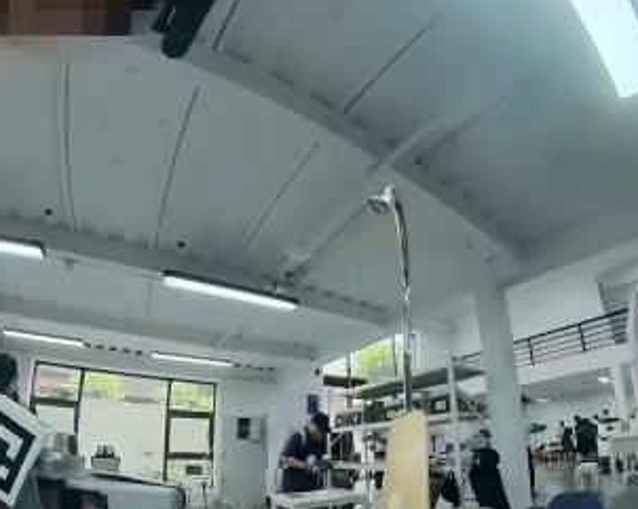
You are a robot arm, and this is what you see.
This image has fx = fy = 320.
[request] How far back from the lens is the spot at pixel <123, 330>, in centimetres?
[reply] 418.9 centimetres
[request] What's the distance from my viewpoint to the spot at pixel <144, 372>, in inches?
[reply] 219.9 inches
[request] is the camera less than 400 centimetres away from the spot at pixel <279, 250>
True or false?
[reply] true
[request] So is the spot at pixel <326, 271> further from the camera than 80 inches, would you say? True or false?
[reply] true
